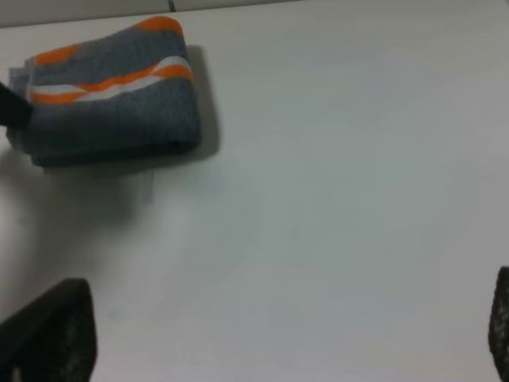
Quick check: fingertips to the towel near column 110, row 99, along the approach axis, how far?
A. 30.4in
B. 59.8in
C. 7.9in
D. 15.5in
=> D. 15.5in
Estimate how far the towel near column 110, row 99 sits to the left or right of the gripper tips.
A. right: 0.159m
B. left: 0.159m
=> B. left: 0.159m
